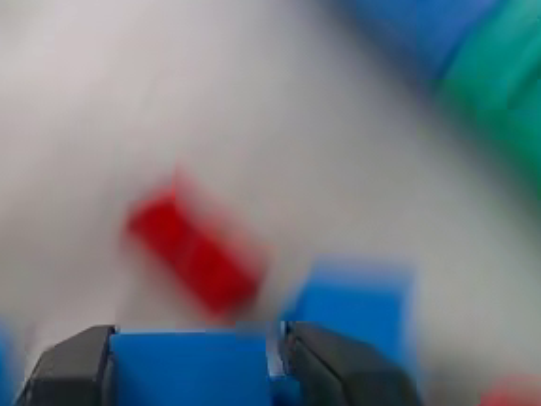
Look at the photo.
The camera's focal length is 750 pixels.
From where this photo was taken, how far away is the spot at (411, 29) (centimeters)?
Somewhere near 19.1 centimeters.

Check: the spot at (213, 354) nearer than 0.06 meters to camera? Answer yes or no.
no

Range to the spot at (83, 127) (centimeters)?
That's 21.5 centimeters.

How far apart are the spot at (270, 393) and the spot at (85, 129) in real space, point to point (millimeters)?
It comes to 142 millimeters.

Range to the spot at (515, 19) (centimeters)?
I'd say 16.9 centimeters.

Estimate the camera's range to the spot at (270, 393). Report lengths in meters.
That's 0.091 meters.

